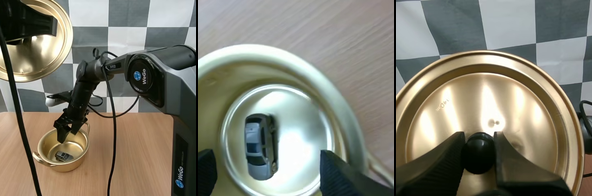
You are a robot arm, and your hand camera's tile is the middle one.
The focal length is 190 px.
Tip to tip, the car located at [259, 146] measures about 2.5 in.
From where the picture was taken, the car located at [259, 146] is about 6.7 in away.
